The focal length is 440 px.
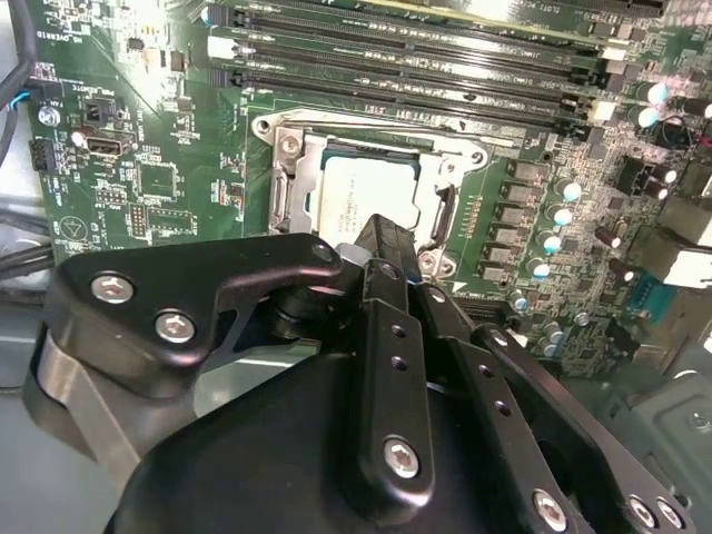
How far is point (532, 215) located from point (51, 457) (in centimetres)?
23.2

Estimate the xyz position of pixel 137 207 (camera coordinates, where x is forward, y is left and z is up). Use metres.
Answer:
(0.203, 0.101, 0.027)

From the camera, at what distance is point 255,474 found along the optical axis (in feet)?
0.192

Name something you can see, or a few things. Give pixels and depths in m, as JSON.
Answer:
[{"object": "cpu", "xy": [366, 193], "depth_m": 0.195}]

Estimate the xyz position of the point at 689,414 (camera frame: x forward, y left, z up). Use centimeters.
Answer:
(18.9, -14.5, -6.5)

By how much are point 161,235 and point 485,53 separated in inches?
6.50

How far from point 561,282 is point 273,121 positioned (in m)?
0.165

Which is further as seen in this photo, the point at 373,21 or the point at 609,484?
the point at 373,21

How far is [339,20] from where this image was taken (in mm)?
169

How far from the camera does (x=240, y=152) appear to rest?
0.634ft

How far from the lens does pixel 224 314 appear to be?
9.4 centimetres

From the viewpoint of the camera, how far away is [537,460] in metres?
0.074

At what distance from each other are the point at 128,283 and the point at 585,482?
9.4 cm

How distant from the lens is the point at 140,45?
6.75 inches

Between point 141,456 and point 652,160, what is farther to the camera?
point 652,160

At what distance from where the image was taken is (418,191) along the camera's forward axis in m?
0.196

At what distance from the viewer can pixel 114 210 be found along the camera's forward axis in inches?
7.99
